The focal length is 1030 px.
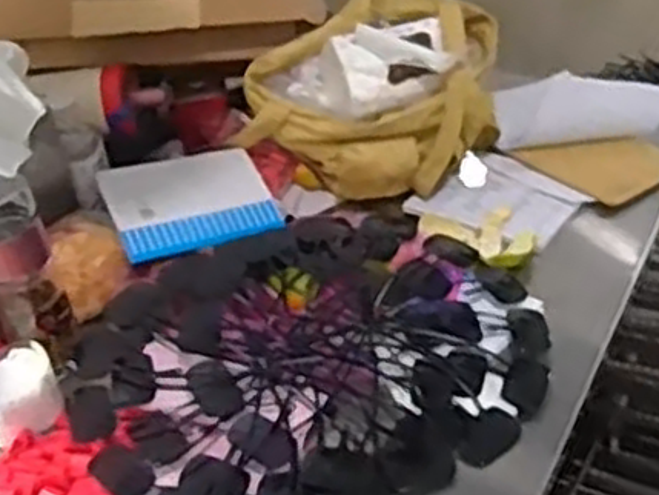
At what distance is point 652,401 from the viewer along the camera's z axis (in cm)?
133.8

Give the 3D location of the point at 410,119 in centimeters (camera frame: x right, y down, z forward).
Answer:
(8.7, -13.7, 109.1)

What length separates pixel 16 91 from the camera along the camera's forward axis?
0.949m

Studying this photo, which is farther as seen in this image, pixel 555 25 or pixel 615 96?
pixel 555 25

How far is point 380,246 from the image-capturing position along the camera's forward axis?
1024 millimetres

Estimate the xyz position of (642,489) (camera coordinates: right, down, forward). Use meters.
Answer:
(0.407, 0.315, 1.316)

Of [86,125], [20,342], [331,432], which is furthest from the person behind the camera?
[86,125]

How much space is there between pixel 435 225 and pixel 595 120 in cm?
25.0

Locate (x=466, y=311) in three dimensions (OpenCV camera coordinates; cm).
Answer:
(13.0, 6.0, 96.8)

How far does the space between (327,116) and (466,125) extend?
161 millimetres

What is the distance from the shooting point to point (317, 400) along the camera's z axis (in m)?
0.886

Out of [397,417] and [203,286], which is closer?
[397,417]

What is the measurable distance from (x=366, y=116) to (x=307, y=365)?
1.021ft

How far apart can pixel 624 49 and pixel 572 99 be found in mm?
939

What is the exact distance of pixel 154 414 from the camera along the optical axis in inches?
34.90

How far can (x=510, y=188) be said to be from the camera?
3.729 ft

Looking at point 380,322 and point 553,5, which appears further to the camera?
point 553,5

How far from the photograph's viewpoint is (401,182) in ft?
3.728

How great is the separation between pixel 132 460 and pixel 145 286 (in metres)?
0.184

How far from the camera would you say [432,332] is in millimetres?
939

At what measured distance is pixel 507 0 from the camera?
7.134 ft

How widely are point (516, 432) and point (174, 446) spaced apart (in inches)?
11.53

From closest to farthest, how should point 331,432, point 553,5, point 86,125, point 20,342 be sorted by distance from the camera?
point 331,432 < point 20,342 < point 86,125 < point 553,5
